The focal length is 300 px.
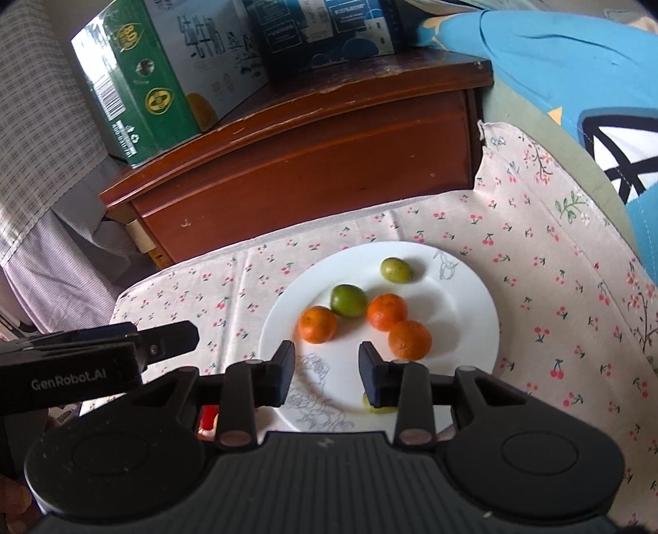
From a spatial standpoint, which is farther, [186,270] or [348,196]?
[186,270]

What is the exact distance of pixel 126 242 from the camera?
0.523 metres

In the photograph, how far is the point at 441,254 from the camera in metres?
0.277

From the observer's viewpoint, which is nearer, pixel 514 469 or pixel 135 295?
pixel 514 469

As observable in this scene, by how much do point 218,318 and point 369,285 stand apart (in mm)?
175

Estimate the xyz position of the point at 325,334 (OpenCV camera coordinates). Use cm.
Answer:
(0.0, 5.0, 25.2)

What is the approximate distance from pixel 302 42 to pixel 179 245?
0.395 m

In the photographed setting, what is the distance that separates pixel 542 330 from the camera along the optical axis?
20.6 centimetres

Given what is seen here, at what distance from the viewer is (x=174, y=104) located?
0.251 meters

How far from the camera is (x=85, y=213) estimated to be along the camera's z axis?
45.4 centimetres

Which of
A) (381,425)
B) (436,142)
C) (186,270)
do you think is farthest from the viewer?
(186,270)

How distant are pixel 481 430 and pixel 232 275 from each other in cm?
35.8

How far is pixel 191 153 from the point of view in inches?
11.34

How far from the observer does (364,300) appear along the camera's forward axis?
0.867 ft

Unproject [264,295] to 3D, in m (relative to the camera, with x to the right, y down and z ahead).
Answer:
(-0.067, 0.022, 0.334)

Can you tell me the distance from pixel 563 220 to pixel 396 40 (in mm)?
378

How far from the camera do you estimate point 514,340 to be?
21.0 centimetres

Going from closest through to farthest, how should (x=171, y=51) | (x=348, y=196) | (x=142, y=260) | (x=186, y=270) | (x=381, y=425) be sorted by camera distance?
(x=381, y=425) → (x=171, y=51) → (x=348, y=196) → (x=186, y=270) → (x=142, y=260)

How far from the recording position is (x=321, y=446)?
0.054m

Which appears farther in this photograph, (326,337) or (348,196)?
(348,196)

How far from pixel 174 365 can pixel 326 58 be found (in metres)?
0.511

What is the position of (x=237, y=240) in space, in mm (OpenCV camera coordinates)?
(-117, -47, 399)

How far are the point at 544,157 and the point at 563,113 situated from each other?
0.049 m
